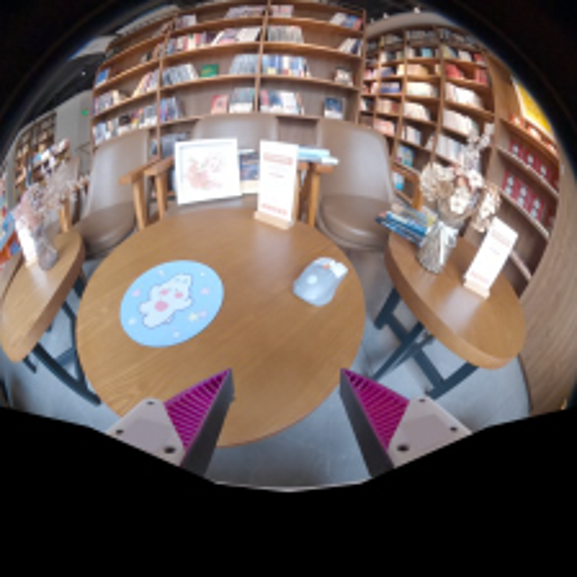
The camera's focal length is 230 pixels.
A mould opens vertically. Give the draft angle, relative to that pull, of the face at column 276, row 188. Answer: 1 deg.
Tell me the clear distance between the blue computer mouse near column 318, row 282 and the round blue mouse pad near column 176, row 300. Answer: 0.124 m.
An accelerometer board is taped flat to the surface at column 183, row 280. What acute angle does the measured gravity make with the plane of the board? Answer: 89 deg.
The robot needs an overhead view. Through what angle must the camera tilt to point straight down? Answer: 46 deg.
